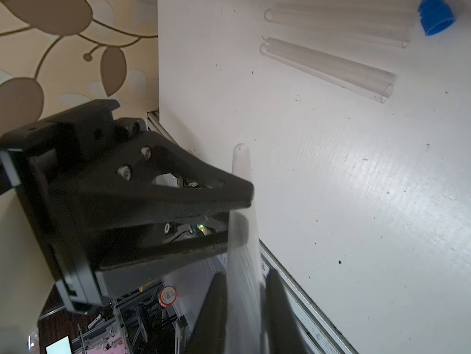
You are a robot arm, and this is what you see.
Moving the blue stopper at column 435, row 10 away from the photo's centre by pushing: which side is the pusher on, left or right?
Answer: left
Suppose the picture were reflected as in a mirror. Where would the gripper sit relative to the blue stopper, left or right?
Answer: right
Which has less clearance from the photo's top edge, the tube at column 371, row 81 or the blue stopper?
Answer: the blue stopper
